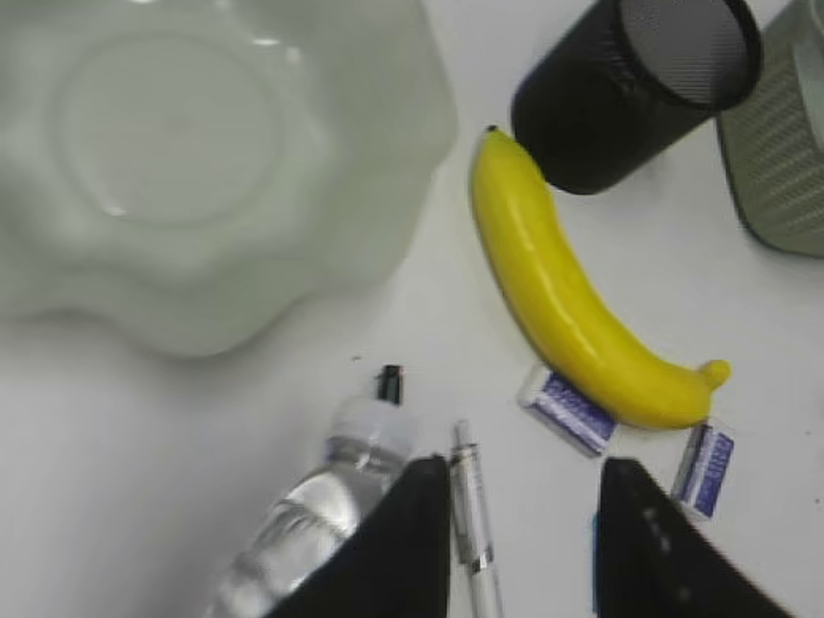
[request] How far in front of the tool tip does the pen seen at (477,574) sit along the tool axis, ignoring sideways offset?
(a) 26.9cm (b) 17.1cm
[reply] b
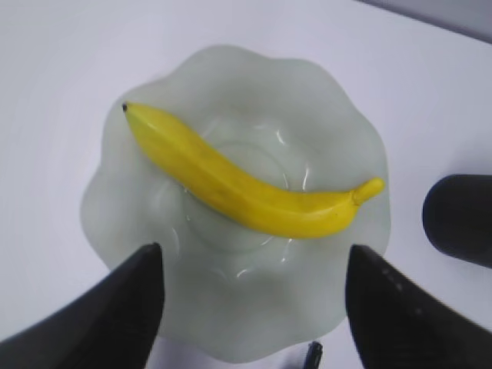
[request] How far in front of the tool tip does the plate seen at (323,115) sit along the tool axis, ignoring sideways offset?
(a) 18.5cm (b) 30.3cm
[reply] a
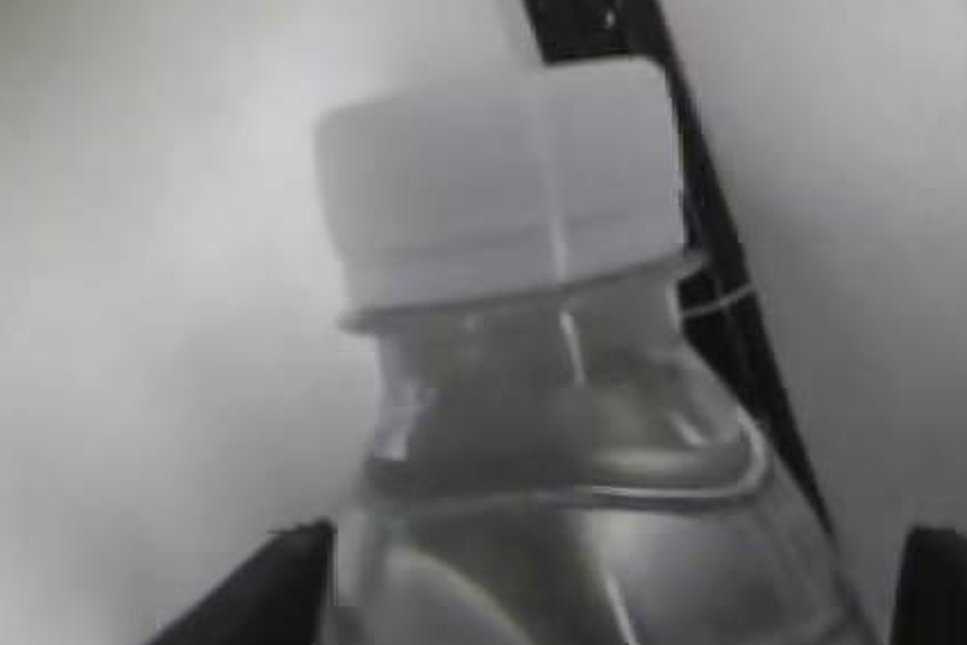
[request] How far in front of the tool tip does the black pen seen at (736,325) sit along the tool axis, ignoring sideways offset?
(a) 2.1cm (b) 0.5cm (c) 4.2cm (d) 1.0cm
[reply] a
